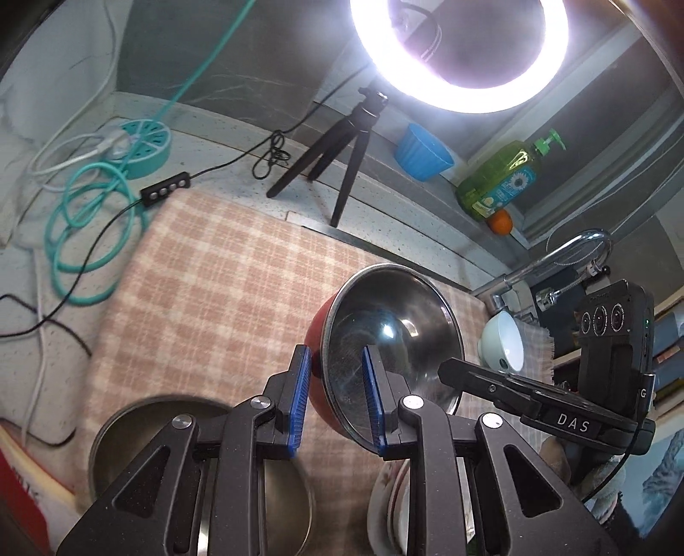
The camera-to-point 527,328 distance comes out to 572 mm.
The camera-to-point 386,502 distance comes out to 186 mm.
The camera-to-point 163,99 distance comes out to 278 mm.
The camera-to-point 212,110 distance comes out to 315 mm.
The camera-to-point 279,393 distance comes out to 87 mm.
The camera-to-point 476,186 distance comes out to 472 mm.
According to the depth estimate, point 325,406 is 118 mm from the camera.
